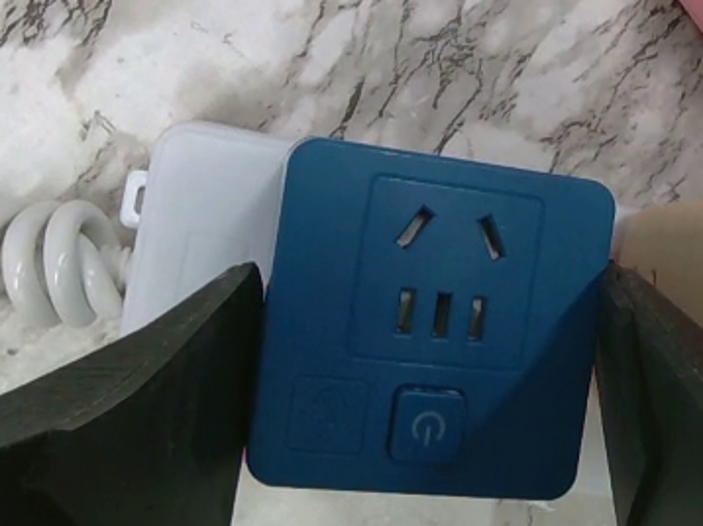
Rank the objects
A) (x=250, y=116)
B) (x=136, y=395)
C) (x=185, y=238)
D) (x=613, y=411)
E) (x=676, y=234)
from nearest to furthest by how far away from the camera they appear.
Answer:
(x=136, y=395)
(x=613, y=411)
(x=676, y=234)
(x=185, y=238)
(x=250, y=116)

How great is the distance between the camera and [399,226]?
0.430 ft

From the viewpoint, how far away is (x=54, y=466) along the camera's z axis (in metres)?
0.076

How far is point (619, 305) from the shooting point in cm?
12.1

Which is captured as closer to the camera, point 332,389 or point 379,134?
point 332,389

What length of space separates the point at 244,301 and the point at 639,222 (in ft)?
0.307

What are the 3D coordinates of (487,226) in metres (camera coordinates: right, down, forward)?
(0.024, -0.006, 0.134)

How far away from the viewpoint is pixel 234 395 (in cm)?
13.1

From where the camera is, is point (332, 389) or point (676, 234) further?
point (676, 234)

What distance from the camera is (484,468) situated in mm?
136

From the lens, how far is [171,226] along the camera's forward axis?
0.179 metres

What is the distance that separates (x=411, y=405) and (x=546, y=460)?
0.027 meters

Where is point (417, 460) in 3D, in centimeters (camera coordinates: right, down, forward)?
(1.2, 3.4, 13.5)

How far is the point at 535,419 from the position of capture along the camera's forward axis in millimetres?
136

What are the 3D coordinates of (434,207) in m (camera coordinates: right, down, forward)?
(0.014, -0.010, 0.131)

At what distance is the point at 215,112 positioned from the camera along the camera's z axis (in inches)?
8.35

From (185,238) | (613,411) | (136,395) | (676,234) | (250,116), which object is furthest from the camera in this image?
(250,116)

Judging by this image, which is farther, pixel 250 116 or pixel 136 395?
pixel 250 116

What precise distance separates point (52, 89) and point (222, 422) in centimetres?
12.3

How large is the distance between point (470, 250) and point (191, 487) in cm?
5.7

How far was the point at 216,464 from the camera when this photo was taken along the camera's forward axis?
123mm

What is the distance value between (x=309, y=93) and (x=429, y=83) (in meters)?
0.034
